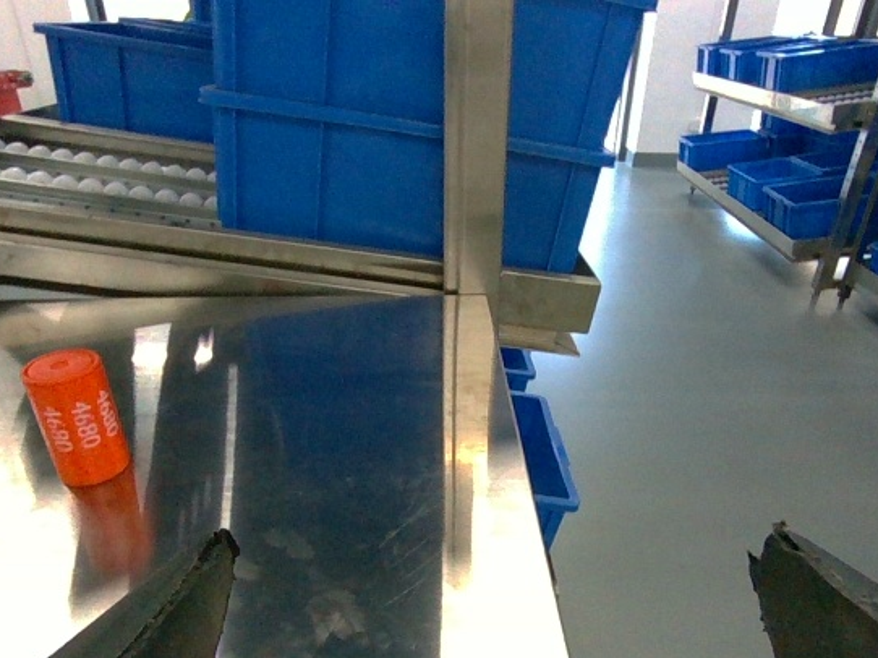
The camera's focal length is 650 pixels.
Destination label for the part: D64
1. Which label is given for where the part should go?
D64
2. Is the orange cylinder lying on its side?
No, it is standing upright.
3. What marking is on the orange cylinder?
It has the number 4680 printed on it in white several times.
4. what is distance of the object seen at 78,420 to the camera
around 41.9 cm
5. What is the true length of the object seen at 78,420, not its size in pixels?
around 9.3 cm
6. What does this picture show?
An orange cylinder stands on a shiny metal work surface, with blue plastic bins on metal roller racks behind it and a grey floor to the right.
